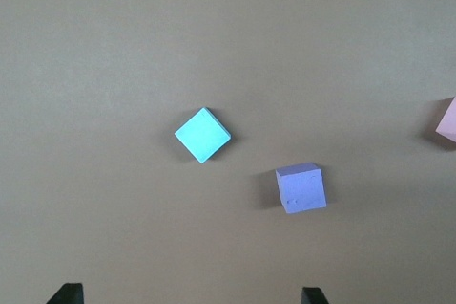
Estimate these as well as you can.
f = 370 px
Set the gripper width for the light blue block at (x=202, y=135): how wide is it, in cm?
6.4 centimeters
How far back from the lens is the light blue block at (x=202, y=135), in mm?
549 millimeters
